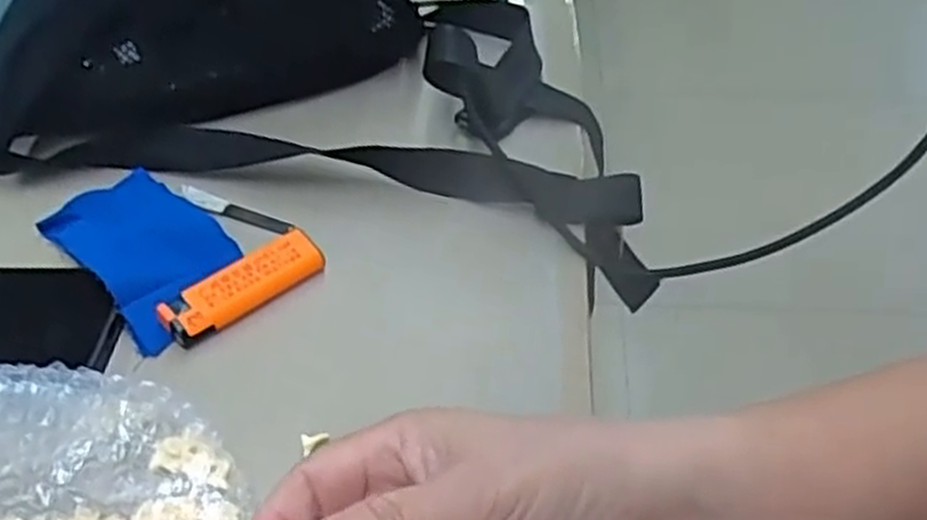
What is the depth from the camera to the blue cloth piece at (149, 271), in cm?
44.2
